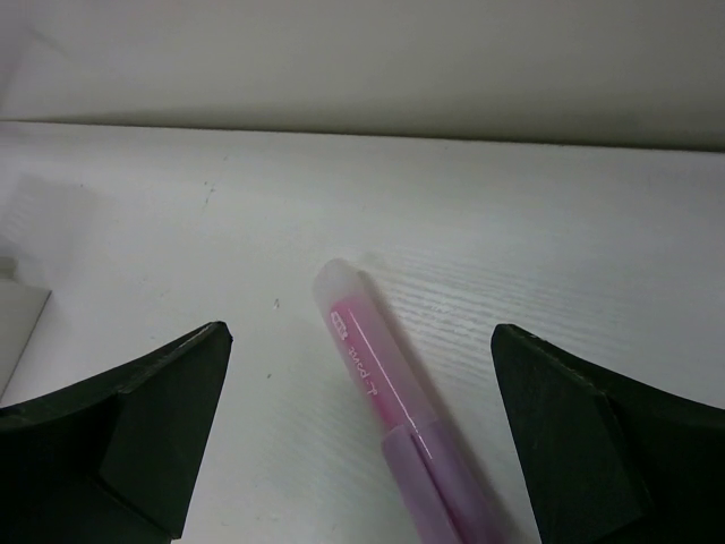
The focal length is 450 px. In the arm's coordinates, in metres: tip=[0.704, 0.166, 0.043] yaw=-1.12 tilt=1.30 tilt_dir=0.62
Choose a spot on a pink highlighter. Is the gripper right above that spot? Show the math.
Pink highlighter: pixel (380, 380)
Going straight down, the gripper lands at: (381, 342)
Gap right in the picture ≈ 0.000 m
Gap up in the picture ≈ -0.014 m
Picture right, in the arm's axes = (cos(yaw), sin(yaw)) = (cos(-1.12), sin(-1.12)) = (0.436, -0.900)
Picture up, in the arm's axes = (-sin(yaw), cos(yaw)) = (0.900, 0.436)
Move = gap right · picture right + gap up · picture up = 0.000 · (0.436, -0.900) + (-0.014) · (0.900, 0.436) = (-0.013, -0.006) m
Goal = tip + move = (0.704, 0.166) + (-0.013, -0.006) = (0.691, 0.160) m
Distance to move = √((-0.013)² + (-0.006)²) = 0.014 m
Lined up (within 0.02 m)? 0.014 < 0.02, so yes
